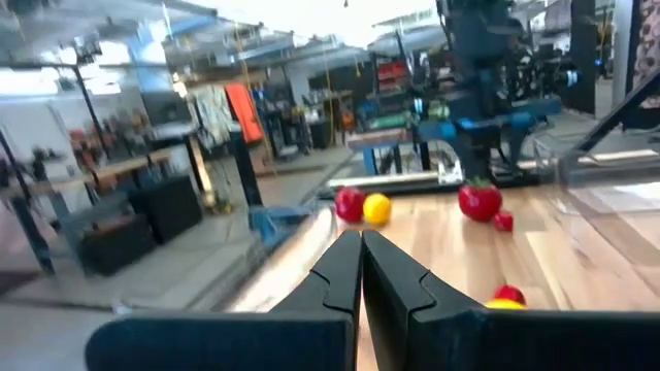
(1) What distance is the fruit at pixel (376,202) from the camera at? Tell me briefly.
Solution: Looks like 62.6 cm.
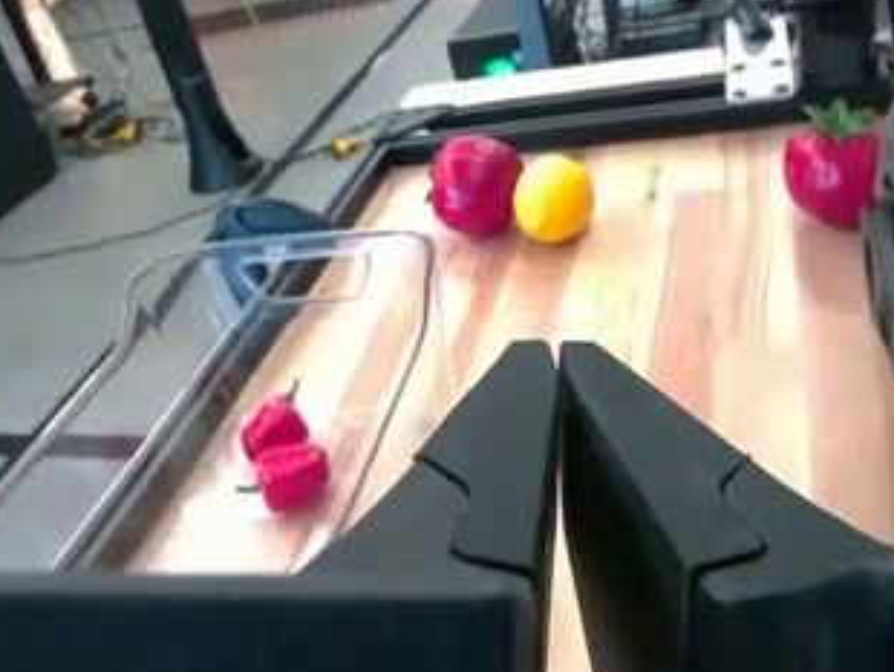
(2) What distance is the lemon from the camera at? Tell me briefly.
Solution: Looks like 60.6 cm.
